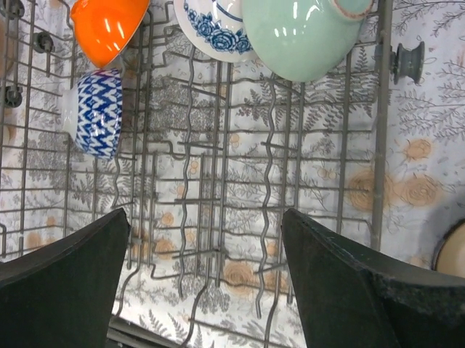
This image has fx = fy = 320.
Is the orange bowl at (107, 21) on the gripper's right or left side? From the hand's current position, the orange bowl at (107, 21) is to the left.
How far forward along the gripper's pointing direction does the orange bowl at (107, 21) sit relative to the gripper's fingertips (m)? Depth-wise, along the approach, the orange bowl at (107, 21) lies in front of the fingers by 0.278 meters.
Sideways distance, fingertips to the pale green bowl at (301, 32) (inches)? In the left-right direction, the pale green bowl at (301, 32) is displaced from the claw by 3.0 inches to the right.
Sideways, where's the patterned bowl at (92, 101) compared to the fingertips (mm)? Taken left-right from the claw, the patterned bowl at (92, 101) is located 123 millimeters to the left.
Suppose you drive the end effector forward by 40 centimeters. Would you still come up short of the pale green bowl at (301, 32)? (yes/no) No
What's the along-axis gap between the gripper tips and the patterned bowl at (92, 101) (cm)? The forward offset of the patterned bowl at (92, 101) from the gripper's fingertips along the gripper's axis is 20.2 centimeters.
